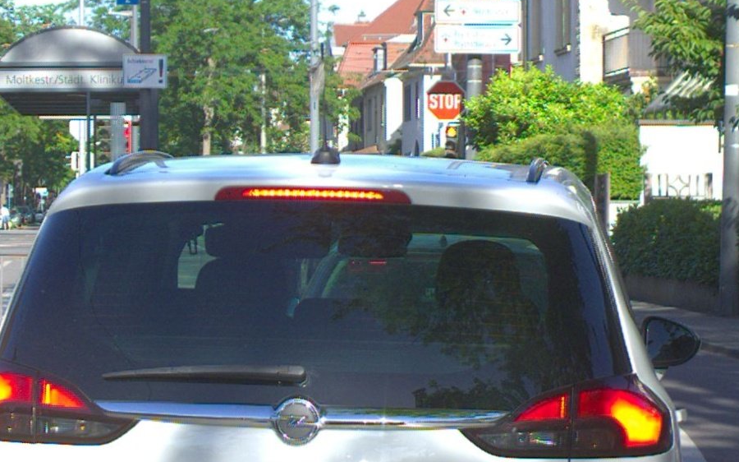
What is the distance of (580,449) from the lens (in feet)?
20.4

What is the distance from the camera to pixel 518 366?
6.20 metres

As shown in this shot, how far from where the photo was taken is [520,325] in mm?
6265

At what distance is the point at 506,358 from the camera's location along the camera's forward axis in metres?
6.50

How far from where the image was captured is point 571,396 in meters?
6.27

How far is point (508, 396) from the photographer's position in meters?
6.34

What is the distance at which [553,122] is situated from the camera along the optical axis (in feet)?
190
